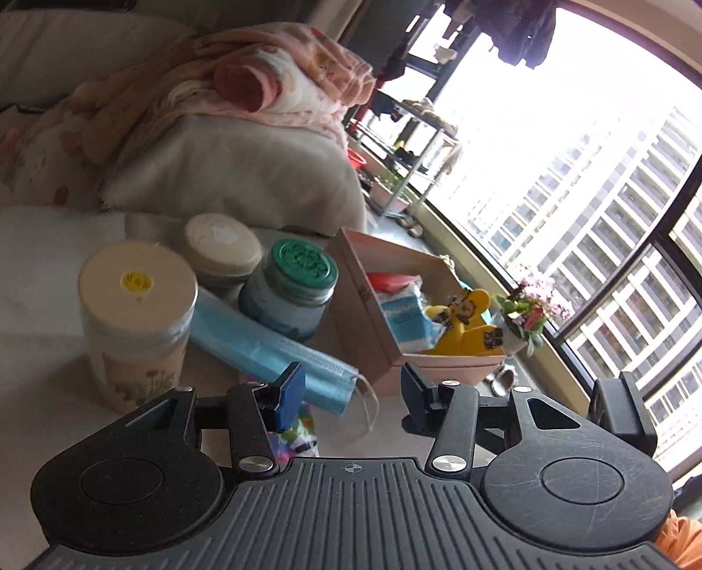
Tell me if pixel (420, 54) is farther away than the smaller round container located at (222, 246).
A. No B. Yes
B
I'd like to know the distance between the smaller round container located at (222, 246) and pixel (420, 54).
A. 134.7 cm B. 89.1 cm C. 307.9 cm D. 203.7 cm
C
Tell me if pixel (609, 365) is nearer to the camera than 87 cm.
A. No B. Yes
A
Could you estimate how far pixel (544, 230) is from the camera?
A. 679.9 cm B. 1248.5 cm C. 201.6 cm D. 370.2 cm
C
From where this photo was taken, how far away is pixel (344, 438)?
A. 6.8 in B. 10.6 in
B
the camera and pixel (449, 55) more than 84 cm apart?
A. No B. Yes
B
